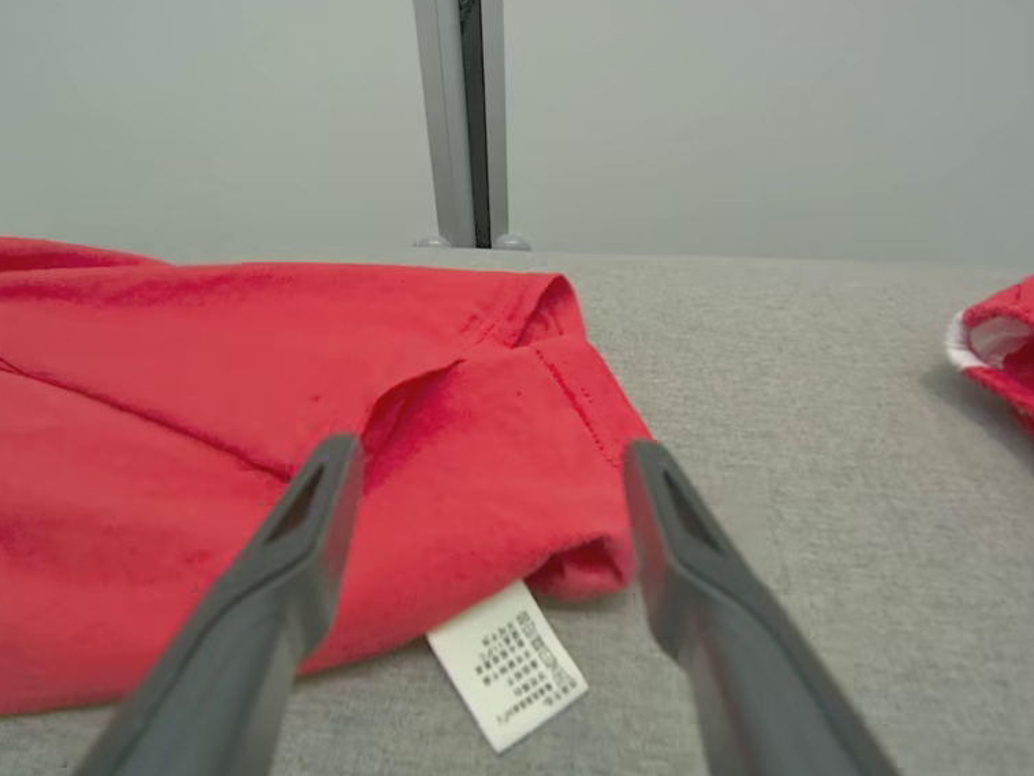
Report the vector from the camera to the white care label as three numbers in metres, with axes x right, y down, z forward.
[0.001, 0.055, 0.150]
